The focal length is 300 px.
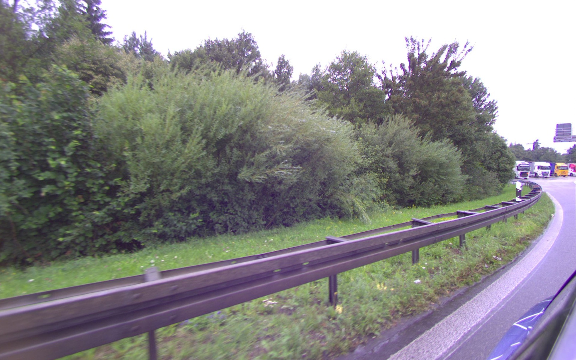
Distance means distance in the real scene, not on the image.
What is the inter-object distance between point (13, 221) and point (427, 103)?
19615 millimetres

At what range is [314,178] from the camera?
33.8 feet

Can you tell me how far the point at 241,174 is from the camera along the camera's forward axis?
7147 mm

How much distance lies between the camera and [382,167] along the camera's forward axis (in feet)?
46.0

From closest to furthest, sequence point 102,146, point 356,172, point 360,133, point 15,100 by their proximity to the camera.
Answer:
point 15,100 < point 102,146 < point 356,172 < point 360,133

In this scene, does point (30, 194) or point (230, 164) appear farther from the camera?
point (230, 164)

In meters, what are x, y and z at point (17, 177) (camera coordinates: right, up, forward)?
(-4.57, -0.02, 5.11)

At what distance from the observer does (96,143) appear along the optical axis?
7.40 metres

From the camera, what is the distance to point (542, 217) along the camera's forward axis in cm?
940

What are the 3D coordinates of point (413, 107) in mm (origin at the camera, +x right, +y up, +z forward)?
(8595, 4406, 19741)

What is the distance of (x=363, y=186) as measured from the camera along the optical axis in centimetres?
1094

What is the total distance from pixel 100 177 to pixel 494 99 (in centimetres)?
3501

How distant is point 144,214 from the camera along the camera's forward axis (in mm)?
7663

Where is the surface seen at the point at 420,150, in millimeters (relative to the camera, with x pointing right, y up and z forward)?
(7368, 1370, 16145)

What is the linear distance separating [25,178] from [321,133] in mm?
7075

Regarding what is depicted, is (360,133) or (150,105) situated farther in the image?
(360,133)

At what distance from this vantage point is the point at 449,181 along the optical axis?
661 inches

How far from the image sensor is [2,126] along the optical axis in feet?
16.6

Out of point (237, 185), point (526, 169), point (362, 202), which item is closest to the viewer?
point (237, 185)

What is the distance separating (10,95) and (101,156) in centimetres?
196

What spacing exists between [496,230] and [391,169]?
686 cm

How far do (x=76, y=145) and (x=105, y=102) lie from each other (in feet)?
4.79

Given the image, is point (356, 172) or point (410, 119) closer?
point (356, 172)
